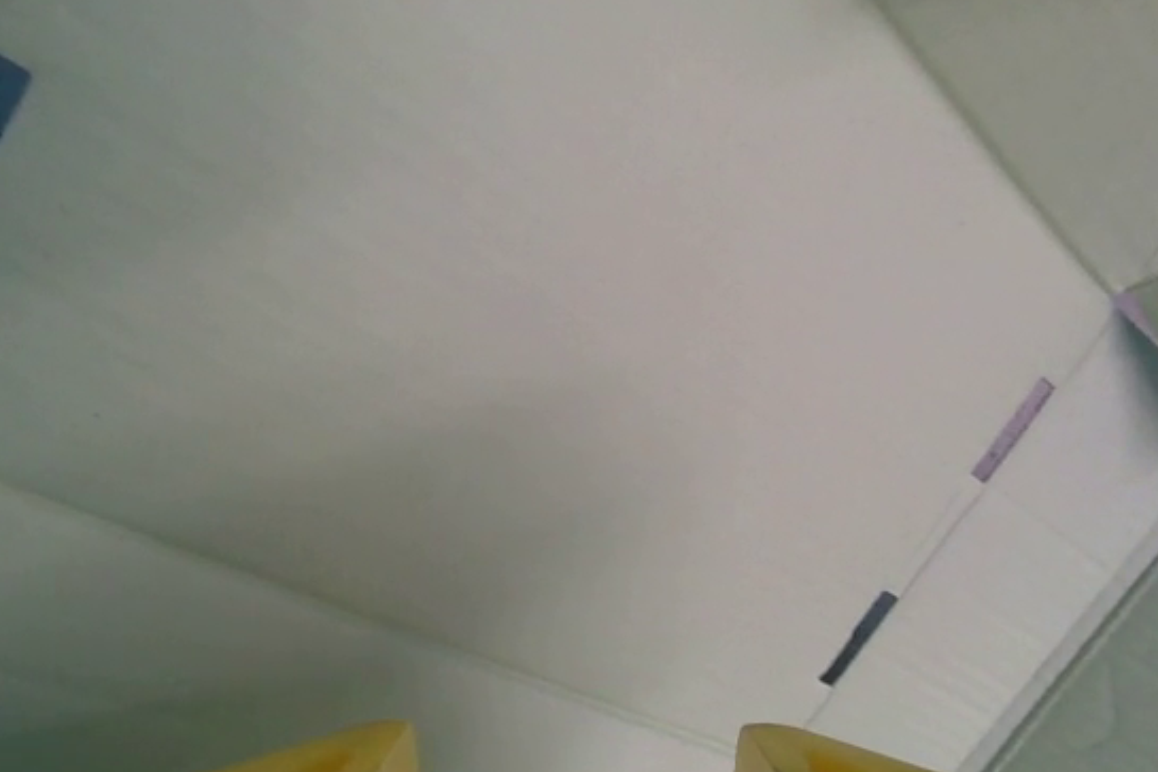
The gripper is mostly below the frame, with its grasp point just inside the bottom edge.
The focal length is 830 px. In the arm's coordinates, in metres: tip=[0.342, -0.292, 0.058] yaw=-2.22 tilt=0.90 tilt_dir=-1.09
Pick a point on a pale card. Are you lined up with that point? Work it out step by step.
Pale card: at (525, 337)
Spot straight below the gripper: (505, 760)
Gap right in the image ~ -0.011 m (as if seen from straight overhead; perspective puts the point's pixel right of the landing spot)
Gap up in the image ~ 0.047 m
Image right, in the arm's axes = (cos(yaw), sin(yaw)) = (cos(-2.22), sin(-2.22)) = (-0.605, -0.797)
Image up, in the arm's axes = (-sin(yaw), cos(yaw)) = (0.797, -0.605)
Move = gap right * image right + gap up * image up = -0.011 * (-0.605, -0.797) + 0.047 * (0.797, -0.605) = (0.044, -0.020) m
New position = tip + move = (0.342, -0.292) + (0.044, -0.020) = (0.386, -0.312) m
Length of the move = sqrt(0.044**2 + (-0.020)**2) = 0.048 m
Lined up (within 0.02 m)? 0.048 >= 0.02, so no
